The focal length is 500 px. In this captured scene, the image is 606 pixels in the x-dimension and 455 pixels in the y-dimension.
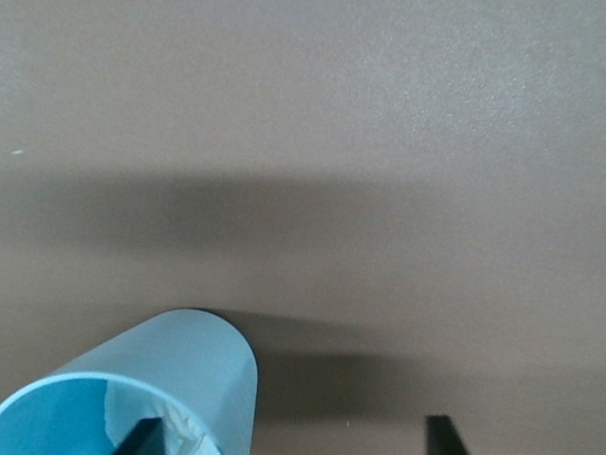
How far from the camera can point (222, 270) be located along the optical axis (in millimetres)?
208

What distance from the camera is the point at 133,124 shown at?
201mm

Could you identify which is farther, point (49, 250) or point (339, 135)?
point (49, 250)

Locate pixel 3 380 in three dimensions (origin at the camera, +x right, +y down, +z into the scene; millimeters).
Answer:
(-135, 69, 228)

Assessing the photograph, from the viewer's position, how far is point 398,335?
8.12 inches

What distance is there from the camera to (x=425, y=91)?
0.617 ft

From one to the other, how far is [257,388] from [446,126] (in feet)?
0.441

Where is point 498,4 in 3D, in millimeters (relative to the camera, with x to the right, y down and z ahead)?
(71, -81, 180)

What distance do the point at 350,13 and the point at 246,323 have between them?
129 mm

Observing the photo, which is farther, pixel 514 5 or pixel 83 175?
pixel 83 175

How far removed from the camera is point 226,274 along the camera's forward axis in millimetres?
209

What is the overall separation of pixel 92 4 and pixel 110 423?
0.164 m

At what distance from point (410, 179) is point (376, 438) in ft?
0.376

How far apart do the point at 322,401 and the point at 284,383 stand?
0.060 ft

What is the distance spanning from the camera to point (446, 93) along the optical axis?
188 mm

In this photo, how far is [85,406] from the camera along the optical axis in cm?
19.4

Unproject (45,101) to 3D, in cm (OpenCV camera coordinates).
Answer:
(-10.1, -4.9, 20.3)

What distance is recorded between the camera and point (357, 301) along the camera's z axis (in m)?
0.205

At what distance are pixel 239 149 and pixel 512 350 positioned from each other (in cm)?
13.9

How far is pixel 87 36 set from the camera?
0.197 meters
